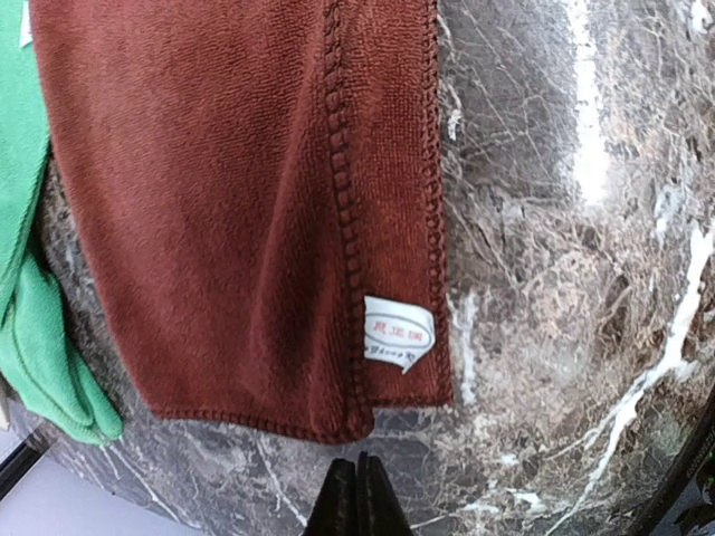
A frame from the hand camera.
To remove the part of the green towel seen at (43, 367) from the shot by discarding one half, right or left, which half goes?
left

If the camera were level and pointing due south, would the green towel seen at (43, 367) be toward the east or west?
east

